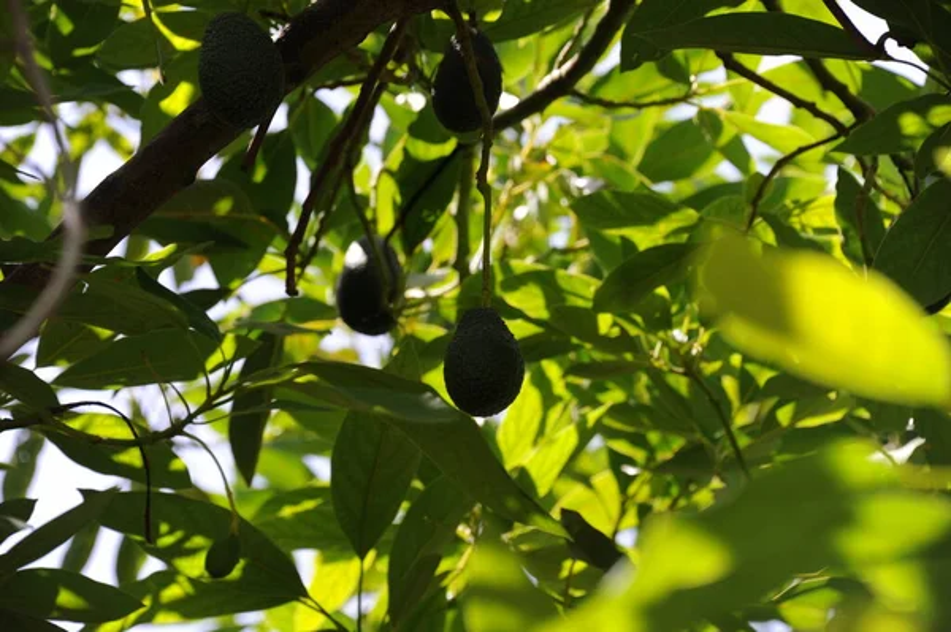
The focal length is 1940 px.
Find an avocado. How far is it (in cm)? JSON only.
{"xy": [240, 70], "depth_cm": 140.4}
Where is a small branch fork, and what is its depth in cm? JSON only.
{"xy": [341, 149], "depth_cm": 175.3}
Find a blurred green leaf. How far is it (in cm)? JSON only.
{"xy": [189, 558], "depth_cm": 165.2}
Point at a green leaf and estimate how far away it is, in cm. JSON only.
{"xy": [427, 433], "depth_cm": 139.3}
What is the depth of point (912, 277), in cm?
146.2
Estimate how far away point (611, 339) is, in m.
1.855
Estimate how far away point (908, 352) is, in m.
0.841
